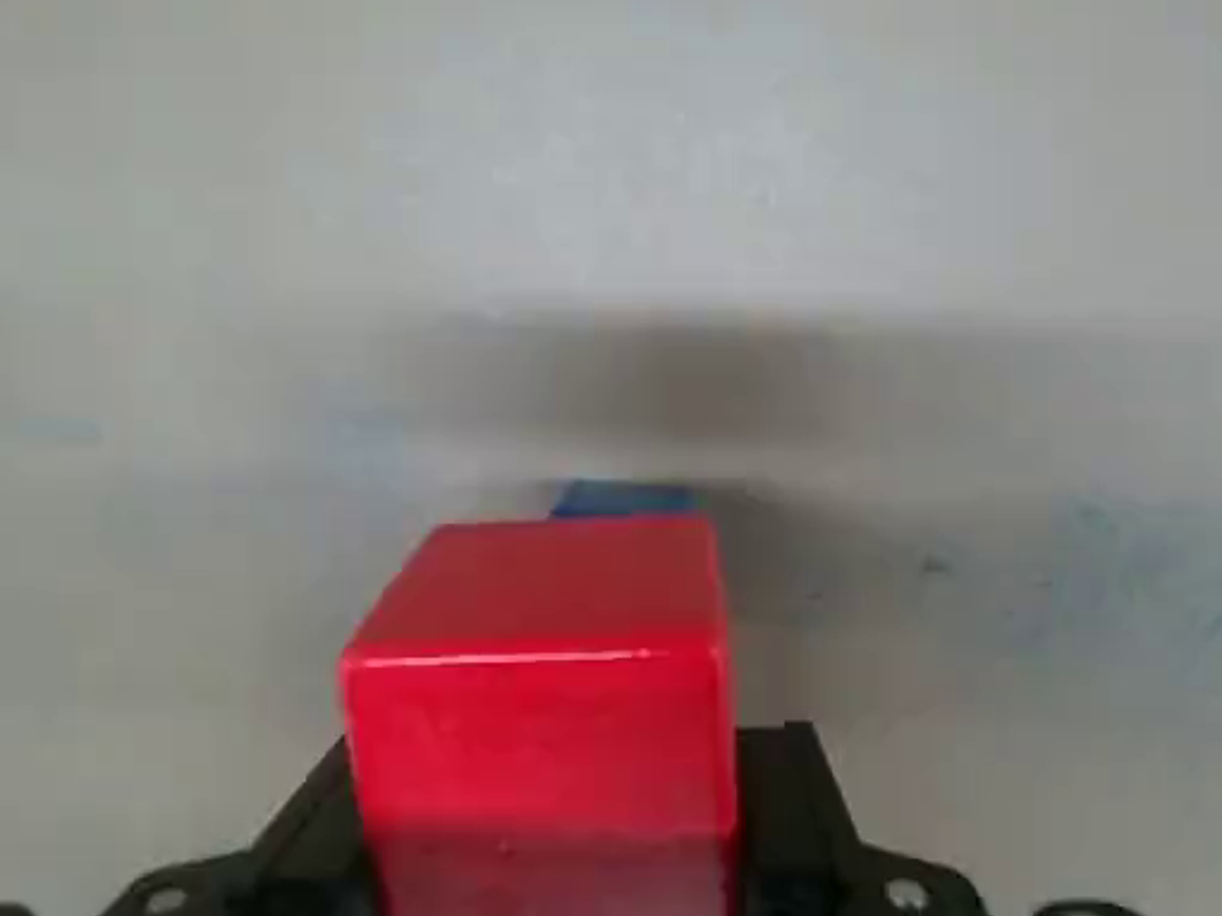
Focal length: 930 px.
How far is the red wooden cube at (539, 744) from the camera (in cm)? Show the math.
Physical size ≈ 4.7 cm
Opposite edges: (350, 762), (736, 727)
Size in the image = √((736 − 350)² + (762 − 727)²) = 388 px
Depth = focal length × physical size / size in the image = 930 × 4.7 / 388 = 11.3 cm
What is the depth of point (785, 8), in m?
0.22
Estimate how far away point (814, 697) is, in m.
0.25
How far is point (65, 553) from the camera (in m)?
0.25
